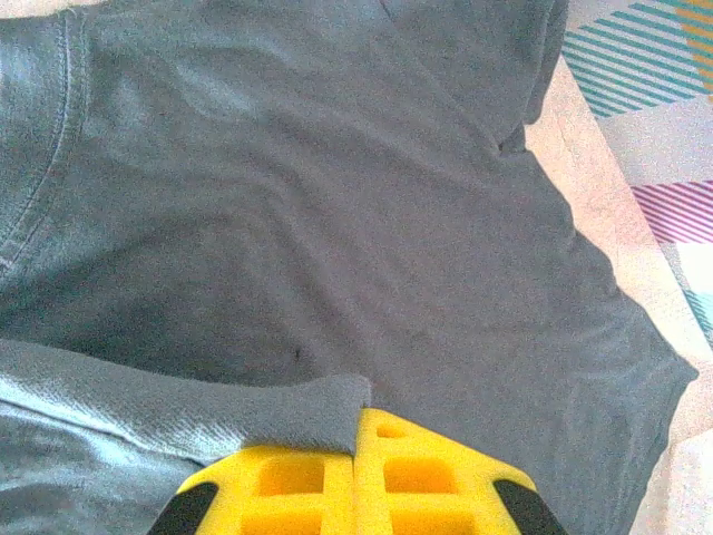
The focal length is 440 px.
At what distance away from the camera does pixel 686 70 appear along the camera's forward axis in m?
0.32

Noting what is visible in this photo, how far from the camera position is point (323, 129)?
0.26m

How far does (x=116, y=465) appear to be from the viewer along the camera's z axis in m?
0.20

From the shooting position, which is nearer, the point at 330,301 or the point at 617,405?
the point at 330,301

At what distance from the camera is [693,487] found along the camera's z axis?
0.49m

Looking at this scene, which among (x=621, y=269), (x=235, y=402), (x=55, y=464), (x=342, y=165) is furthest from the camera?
(x=621, y=269)

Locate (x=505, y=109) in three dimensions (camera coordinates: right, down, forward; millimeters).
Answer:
(117, -120, 329)

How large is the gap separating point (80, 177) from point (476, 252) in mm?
255

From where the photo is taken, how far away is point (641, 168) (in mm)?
408

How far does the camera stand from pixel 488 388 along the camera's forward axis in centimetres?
34.8

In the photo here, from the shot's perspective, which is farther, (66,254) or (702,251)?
(702,251)

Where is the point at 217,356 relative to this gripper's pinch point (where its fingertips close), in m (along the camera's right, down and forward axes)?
(-0.074, 0.013, 0.147)

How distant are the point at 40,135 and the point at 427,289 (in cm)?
23.5

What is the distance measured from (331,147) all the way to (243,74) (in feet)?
0.21

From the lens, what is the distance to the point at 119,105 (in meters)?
0.21

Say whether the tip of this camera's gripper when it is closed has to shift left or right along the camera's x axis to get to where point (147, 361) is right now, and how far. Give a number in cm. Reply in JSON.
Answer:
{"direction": "left", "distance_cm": 10.4}

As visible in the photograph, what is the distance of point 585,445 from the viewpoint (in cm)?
42.2

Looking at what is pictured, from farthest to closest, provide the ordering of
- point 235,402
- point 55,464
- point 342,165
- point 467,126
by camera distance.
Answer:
1. point 467,126
2. point 342,165
3. point 55,464
4. point 235,402

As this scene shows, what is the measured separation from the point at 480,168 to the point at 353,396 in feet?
0.89

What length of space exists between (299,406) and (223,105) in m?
0.19

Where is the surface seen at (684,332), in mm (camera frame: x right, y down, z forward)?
(387, 74, 501)

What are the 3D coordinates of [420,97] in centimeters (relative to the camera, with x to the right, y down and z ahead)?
(4.7, -11.4, 29.0)

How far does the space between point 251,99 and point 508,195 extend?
0.21m

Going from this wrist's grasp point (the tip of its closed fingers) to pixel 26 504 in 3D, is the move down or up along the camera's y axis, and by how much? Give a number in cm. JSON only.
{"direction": "down", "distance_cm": 7.1}

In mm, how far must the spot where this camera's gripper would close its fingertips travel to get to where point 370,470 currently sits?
28

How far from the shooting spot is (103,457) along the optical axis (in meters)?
0.20

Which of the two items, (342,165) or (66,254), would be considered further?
(342,165)
